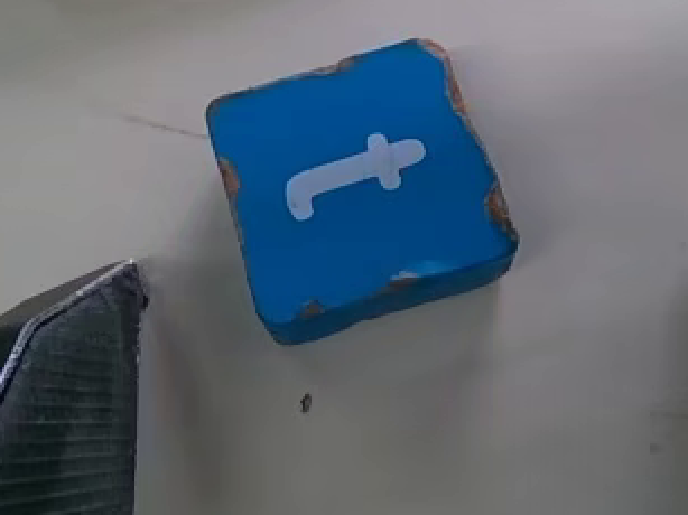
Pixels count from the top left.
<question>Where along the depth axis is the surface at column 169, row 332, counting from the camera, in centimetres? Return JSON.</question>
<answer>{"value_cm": 11.3}</answer>
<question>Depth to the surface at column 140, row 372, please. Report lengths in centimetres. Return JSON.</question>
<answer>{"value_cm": 11.1}</answer>
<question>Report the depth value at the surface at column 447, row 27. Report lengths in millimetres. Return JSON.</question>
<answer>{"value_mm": 121}</answer>
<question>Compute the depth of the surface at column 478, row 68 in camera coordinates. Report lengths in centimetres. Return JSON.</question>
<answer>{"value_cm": 11.9}</answer>
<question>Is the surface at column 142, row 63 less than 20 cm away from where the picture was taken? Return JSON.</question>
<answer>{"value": true}</answer>
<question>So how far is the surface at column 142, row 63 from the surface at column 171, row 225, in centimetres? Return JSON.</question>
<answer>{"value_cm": 2.5}</answer>
